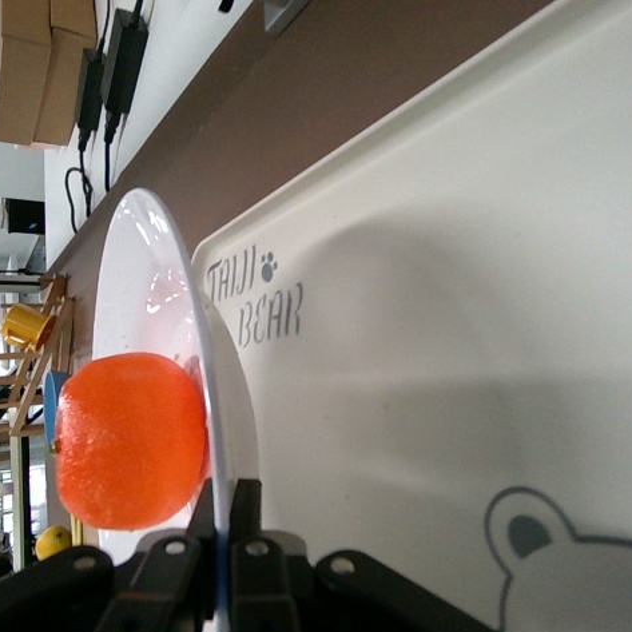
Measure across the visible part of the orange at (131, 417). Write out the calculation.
Actual span ~ 6.1 cm
Edges: (131, 353), (131, 529)
Apparent span = 529 - 353 = 176 px
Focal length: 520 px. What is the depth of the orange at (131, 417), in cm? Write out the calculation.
Distance = focal length * actual span / apparent span = 520 * 6.1 / 176 = 18.0 cm
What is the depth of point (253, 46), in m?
0.365
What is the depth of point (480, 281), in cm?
19.8
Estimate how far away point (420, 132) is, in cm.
22.7
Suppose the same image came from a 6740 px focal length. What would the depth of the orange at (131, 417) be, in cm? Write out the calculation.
Distance = focal length * actual span / apparent span = 6740 * 6.1 / 176 = 233.6 cm
